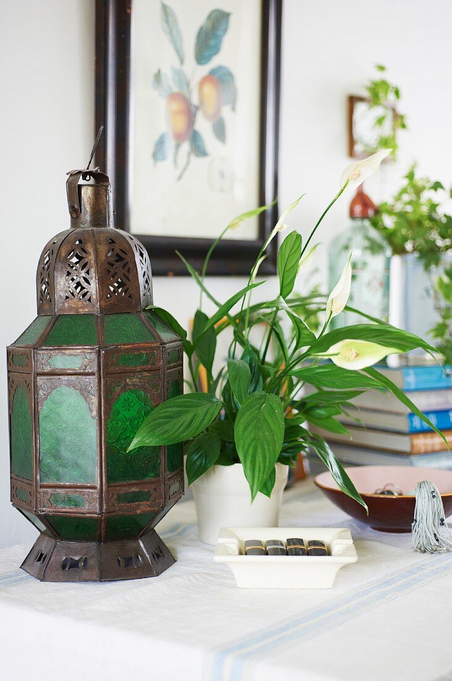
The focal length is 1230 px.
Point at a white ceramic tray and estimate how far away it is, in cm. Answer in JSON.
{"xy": [285, 564], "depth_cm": 126.8}
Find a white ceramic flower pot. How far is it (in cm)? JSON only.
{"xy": [234, 501], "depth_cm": 143.4}
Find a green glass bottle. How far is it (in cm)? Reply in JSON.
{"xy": [361, 264], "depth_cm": 199.4}
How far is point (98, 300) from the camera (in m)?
1.297
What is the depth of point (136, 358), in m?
1.293
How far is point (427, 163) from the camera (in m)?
2.318
